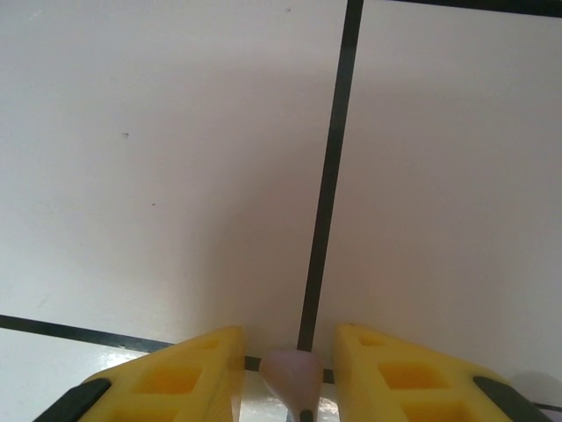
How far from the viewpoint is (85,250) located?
9.5 centimetres

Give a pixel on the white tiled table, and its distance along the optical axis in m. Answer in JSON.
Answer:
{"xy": [176, 176], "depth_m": 0.092}

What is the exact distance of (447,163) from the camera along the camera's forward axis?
0.284 ft

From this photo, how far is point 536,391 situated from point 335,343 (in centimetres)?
5.5

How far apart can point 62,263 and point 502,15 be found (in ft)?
0.427

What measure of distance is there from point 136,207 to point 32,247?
0.108ft

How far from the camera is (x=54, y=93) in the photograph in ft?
0.301

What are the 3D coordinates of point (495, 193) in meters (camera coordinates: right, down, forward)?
(0.054, -0.005, 0.086)

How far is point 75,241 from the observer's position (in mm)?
95

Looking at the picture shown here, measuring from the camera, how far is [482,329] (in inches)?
3.54

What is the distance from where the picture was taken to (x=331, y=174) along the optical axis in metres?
0.089

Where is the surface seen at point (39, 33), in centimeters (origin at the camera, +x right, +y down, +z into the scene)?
(-6.4, -4.7, 9.0)

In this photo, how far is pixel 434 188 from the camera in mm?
87

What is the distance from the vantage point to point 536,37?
0.270ft

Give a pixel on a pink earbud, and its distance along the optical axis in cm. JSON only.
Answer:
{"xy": [292, 376], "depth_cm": 8.8}

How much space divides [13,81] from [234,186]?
0.066 m
